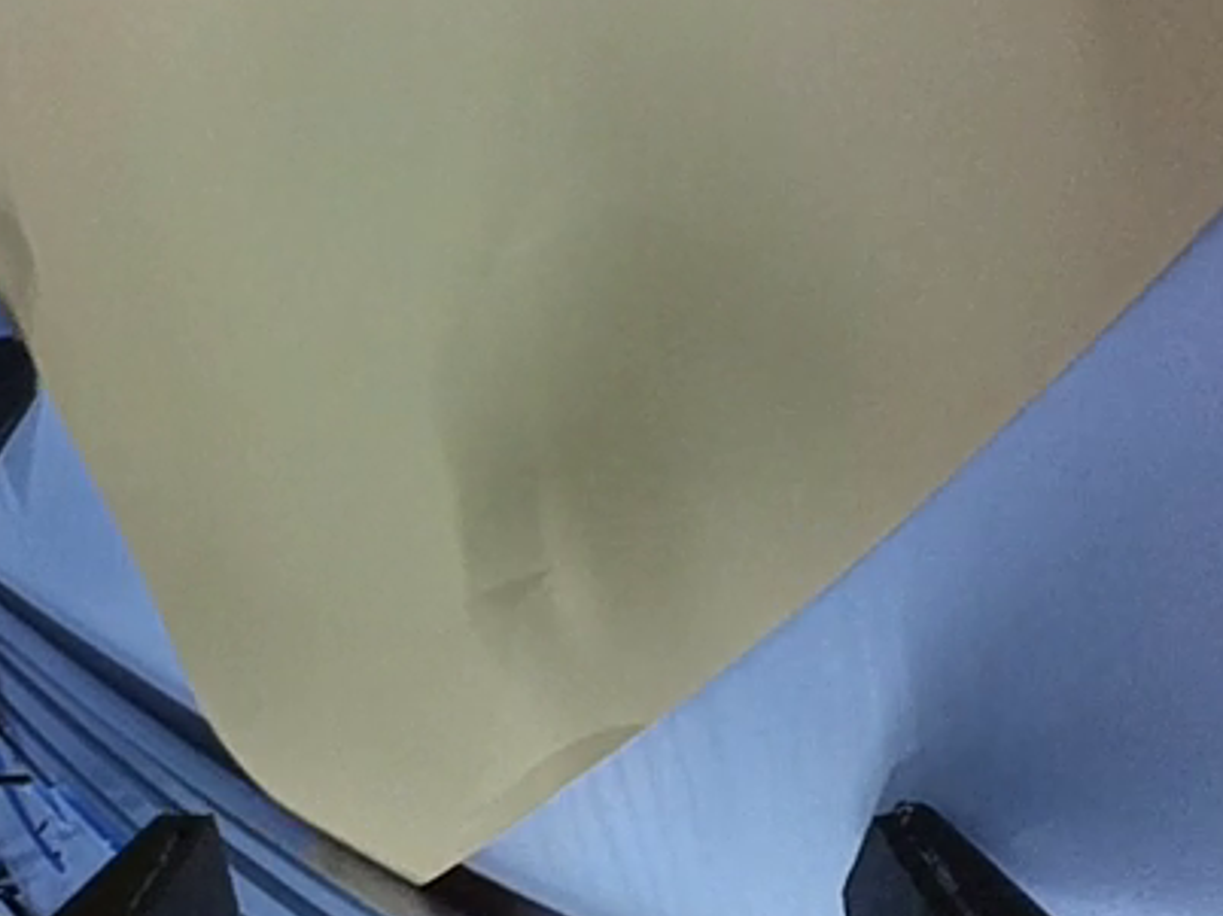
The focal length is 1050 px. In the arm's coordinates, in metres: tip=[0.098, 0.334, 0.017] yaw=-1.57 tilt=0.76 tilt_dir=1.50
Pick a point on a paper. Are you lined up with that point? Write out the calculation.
Paper: pixel (543, 98)
Where the gripper would land if it went straight down: (708, 739)
Offset right in the image ≈ -0.024 m
Offset up in the image ≈ 0.066 m
Image right, in the arm's axes = (cos(yaw), sin(yaw)) = (cos(-1.57), sin(-1.57)) = (0.001, -1.000)
Image up, in the arm's axes = (-sin(yaw), cos(yaw)) = (1.000, 0.001)
Move = offset right × image right + offset up × image up = -0.024 × (0.001, -1.000) + 0.066 × (1.000, 0.001) = (0.066, 0.024) m
Target = tip + move = (0.098, 0.334) + (0.066, 0.024) = (0.164, 0.358) m
Length of the move = √(0.066² + 0.024²) = 0.070 m
Lined up (within 0.02 m)? 0.070 ≥ 0.02, so no
